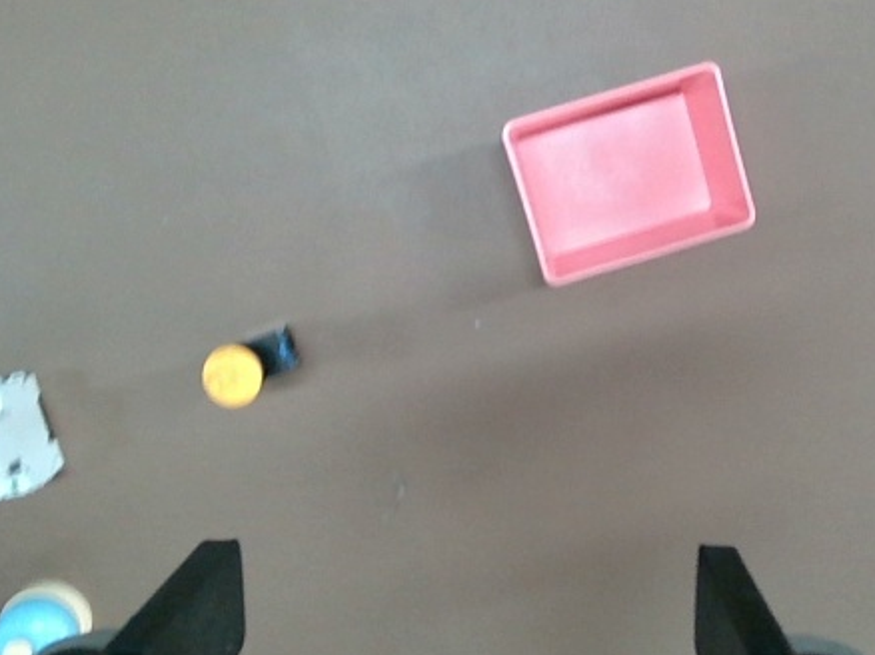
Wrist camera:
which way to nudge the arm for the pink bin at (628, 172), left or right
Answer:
Right.
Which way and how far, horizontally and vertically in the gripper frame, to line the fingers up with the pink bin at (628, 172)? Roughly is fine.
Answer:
Right 9cm; up 9cm.
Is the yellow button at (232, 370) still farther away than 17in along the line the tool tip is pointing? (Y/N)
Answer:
N.
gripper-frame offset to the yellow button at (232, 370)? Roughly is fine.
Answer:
Left 18cm; down 3cm; forward 33cm.
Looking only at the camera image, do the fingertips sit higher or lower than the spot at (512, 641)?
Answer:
Higher.
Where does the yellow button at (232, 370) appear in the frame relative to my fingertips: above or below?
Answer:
Above.
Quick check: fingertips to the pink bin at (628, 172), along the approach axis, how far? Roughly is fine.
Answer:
41cm.
